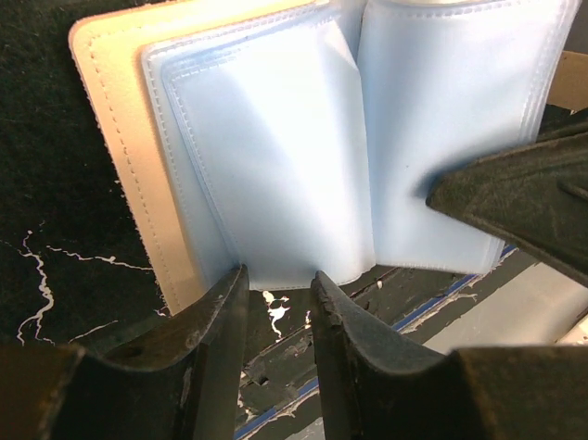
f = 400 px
jaw tips to the card holder seen at 258,102 forward along the tool axis: 0.010 m.
hand lateral shift for the card holder seen at 258,102: Left 0.004 m.
